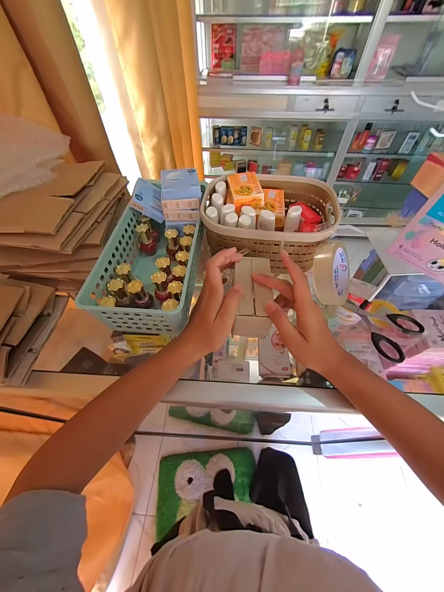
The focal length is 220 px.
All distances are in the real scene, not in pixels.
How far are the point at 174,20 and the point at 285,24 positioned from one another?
0.878 meters

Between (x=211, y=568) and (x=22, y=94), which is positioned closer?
(x=211, y=568)

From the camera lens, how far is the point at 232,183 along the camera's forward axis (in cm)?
39.1

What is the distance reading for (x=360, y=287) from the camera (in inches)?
20.34

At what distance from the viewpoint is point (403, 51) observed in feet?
4.308

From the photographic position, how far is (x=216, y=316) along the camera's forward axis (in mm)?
271

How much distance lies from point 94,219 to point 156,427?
113.8cm

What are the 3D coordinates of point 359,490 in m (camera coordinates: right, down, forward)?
(0.600, 0.848, 0.977)

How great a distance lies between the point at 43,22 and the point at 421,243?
26.80 inches

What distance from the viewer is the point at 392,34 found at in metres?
1.124

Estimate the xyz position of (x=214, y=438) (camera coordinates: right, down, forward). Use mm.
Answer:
(-39, 735, 1152)

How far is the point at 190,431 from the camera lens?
1.150 meters

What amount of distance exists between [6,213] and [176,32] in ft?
3.344

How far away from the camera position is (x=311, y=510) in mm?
1021

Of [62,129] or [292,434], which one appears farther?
[292,434]

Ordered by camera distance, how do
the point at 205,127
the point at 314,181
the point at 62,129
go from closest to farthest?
the point at 314,181, the point at 62,129, the point at 205,127

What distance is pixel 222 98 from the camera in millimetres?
1380

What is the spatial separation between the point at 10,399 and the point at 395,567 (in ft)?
4.678

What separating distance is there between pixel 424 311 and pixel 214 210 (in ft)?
1.390

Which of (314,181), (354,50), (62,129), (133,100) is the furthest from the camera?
(354,50)

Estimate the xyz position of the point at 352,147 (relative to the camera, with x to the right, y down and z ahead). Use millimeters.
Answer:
(845, -962, 1447)

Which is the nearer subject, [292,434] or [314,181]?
[314,181]

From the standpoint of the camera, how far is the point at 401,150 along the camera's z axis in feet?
4.647
